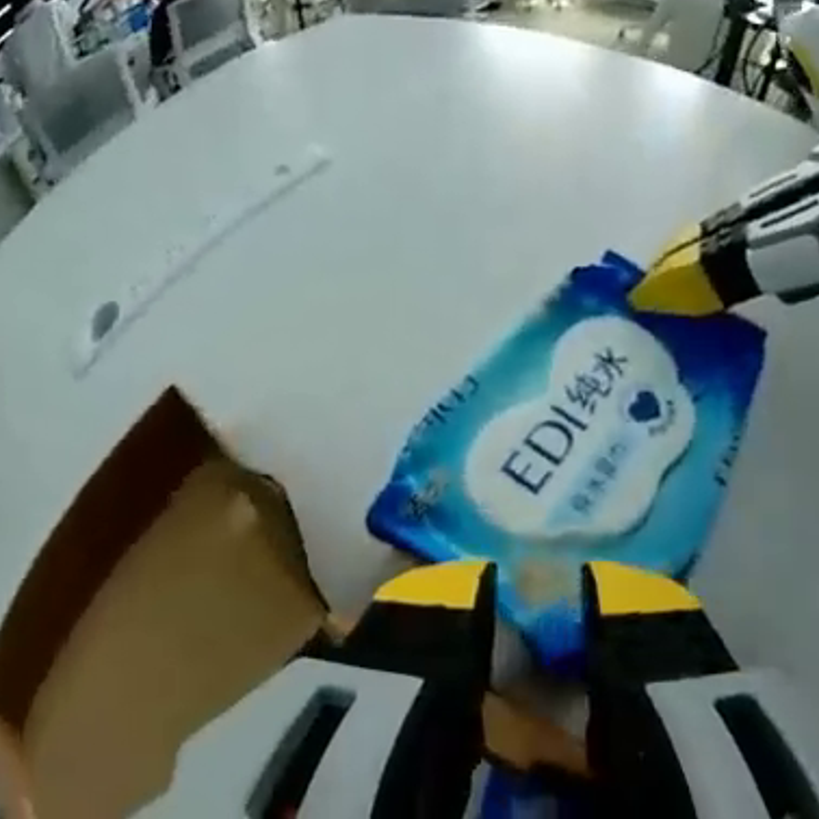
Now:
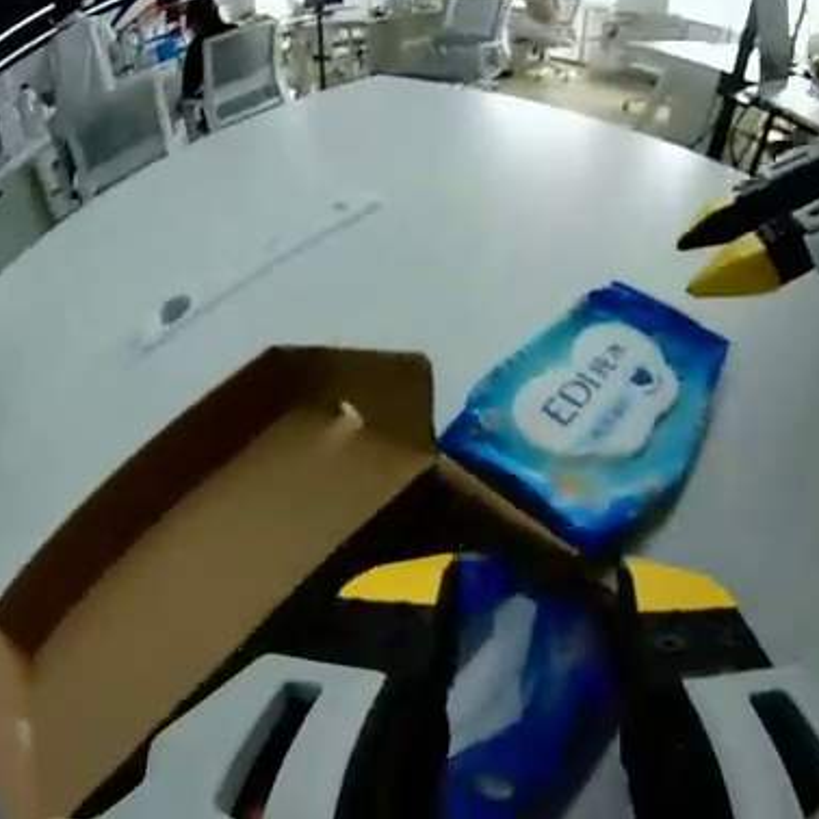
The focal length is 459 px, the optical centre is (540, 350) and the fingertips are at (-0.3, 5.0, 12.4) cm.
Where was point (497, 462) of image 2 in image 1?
[440, 552]
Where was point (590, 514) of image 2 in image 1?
[567, 625]
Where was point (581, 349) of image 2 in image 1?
[561, 364]
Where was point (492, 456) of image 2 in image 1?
[434, 543]
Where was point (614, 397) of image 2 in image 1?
[605, 442]
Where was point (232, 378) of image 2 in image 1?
[138, 424]
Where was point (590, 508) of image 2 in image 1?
[567, 616]
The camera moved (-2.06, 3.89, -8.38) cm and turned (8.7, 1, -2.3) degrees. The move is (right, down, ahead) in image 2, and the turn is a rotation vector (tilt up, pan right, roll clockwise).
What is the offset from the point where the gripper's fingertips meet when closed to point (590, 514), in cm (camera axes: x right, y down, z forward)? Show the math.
Match in image 1: (567, 625)
Lens distortion: too large to triangulate
Depth ≈ 20.8 cm
Right of the camera ≈ 2.4 cm
Down from the camera ≈ 7.8 cm
From the fingertips = (right, down, depth) − fingertips = (2.4, 7.8, 20.8) − (-0.3, 5.0, 12.4) = (2.7, 2.8, 8.4) cm
Between the fingers? no
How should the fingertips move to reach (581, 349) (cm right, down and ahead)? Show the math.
Match in image 1: (561, 364)
Lens distortion: small
Corrected for the turn = (561, 364) rotated by (-8.7, -1, 2.3) degrees = (551, 435)
Disparity in y = 435 − 349 = 86 px
Pixels from centre = 435 − 350 = 85 px
Depth = (focal length × move down − pixels from centre × move ahead) ÷ disparity = (459 × 3.89 − 85 × (-8.38)) ÷ 86 = (1785.51 − (-712.3)) ÷ 86 = 2497.81 ÷ 86 = 29.0 cm
Right of the camera = (x − centre x) × depth ÷ focal length = (581 − 540) × 29.0 ÷ 459 = 2.6 cm
Down from the camera = (y − centre y) × depth ÷ focal length = (349 − 350) × 29.0 ÷ 459 = -0.1 cm
From the fingertips = (right, down, depth) − fingertips = (2.6, -0.1, 29.0) − (-0.3, 5.0, 12.4) = (2.9, -5.1, 16.6) cm
Between the fingers? no
